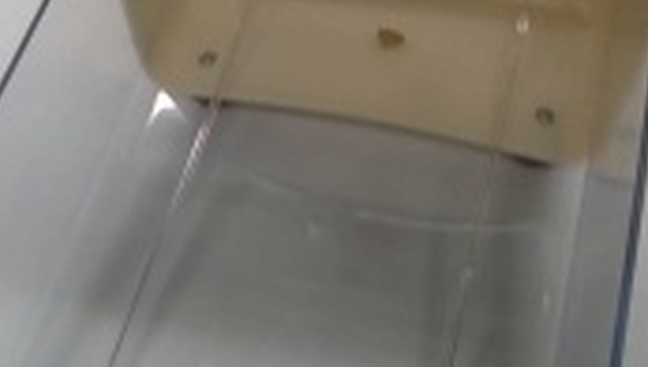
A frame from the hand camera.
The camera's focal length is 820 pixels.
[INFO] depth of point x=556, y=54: 241 millimetres
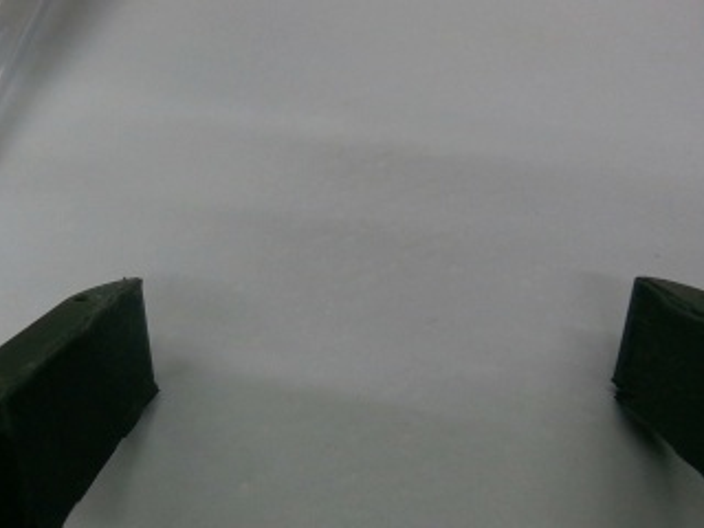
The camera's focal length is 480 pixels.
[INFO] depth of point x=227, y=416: 95 millimetres
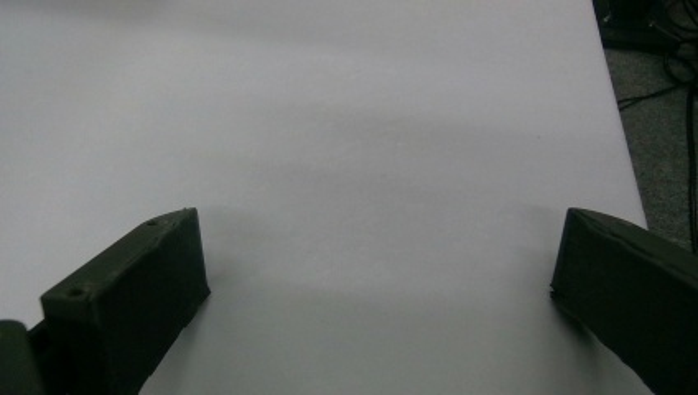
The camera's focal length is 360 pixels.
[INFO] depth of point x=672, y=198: 865 millimetres
